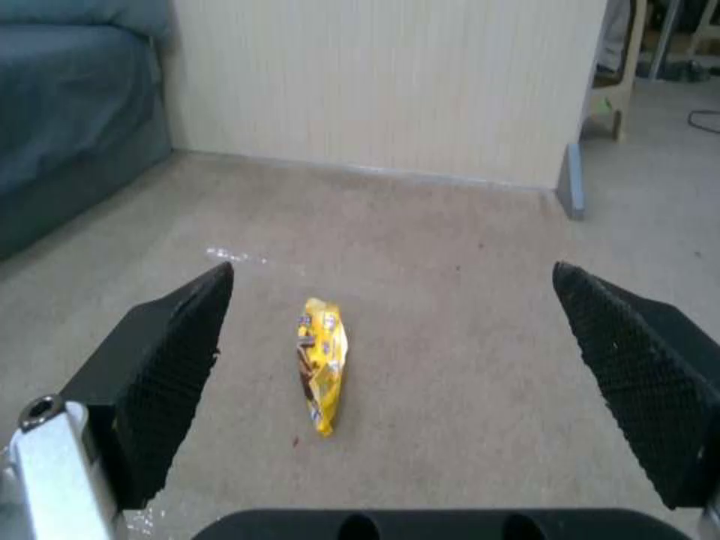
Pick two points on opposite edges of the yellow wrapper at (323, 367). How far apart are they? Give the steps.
Physical span ≈ 6.8 cm
Edge pixels: (298, 367), (343, 367)
Span in pixels = 343 - 298 = 45 px
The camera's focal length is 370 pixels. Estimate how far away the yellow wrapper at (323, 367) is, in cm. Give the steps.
Depth = focal length × physical span / span in pixels = 370 × 6.8 / 45 = 55.9 cm
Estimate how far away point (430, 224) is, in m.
0.887
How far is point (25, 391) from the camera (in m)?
0.540
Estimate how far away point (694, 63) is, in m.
2.253
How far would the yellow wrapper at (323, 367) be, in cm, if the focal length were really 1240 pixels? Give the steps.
Depth = focal length × physical span / span in pixels = 1240 × 6.8 / 45 = 187.4 cm
